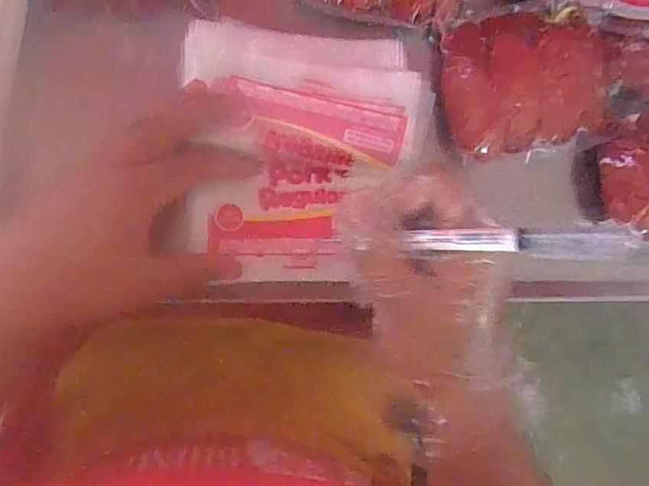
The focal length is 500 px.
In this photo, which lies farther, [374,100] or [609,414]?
[609,414]

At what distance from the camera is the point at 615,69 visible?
40.6cm

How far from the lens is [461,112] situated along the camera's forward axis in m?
0.38

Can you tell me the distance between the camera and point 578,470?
4.178ft

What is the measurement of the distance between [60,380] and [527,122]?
39.6 cm

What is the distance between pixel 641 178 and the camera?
15.21 inches

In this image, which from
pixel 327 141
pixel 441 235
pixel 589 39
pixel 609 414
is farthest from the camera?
pixel 609 414

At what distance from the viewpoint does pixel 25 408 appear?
0.35 meters

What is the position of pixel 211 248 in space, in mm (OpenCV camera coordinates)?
(-81, 3, 353)

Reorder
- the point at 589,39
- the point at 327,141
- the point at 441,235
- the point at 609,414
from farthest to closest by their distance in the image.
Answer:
the point at 609,414, the point at 589,39, the point at 327,141, the point at 441,235

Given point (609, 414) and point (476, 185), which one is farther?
point (609, 414)

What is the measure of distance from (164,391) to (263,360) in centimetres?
8.4

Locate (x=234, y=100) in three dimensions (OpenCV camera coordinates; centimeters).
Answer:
(-6.3, -10.0, 34.4)

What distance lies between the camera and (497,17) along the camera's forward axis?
39.0cm

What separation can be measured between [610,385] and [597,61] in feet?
3.62

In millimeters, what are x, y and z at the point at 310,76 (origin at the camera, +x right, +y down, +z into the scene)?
(-11, -120, 359)

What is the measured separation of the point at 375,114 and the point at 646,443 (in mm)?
1295

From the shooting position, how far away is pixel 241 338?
424 millimetres

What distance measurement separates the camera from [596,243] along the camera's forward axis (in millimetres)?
237

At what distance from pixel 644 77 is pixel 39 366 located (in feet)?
1.65

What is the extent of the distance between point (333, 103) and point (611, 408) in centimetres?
123.8

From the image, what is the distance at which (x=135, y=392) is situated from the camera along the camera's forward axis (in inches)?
15.46

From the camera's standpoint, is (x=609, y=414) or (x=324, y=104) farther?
(x=609, y=414)
